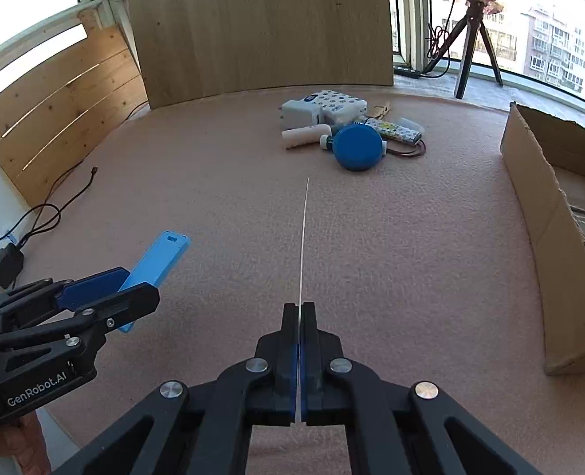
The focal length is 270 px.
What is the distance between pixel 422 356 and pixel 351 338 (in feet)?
0.15

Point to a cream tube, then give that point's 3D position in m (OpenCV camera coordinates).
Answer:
[304, 138], at (0.013, -0.110, 0.289)

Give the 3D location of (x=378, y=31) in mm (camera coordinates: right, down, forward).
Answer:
(136, -333, 334)

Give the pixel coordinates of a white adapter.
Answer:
[316, 110]

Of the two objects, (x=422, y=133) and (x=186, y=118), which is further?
(x=186, y=118)

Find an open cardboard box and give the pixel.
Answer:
(537, 216)

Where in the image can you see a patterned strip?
(395, 130)

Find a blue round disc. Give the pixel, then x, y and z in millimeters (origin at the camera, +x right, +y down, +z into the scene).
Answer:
[357,149], at (61, -84, 246)

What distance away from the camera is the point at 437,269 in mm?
173

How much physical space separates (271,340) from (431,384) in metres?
0.06

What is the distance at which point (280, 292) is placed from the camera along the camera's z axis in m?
0.19

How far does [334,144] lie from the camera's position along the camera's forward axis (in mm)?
253

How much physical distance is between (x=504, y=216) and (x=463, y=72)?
11.69 inches

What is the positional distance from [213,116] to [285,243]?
1.041ft

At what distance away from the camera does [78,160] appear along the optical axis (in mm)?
462

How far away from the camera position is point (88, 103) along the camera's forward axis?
0.45 m

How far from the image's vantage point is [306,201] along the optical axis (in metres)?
0.24

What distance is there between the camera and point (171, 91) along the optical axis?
514 millimetres

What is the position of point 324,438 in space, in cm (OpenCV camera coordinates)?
(1.7, 11.0, 12.0)

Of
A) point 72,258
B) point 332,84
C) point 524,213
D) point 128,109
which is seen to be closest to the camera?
point 524,213

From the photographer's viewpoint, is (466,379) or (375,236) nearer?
(466,379)

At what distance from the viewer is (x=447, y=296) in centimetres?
15.9

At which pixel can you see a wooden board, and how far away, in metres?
(262, 13), 0.361 metres
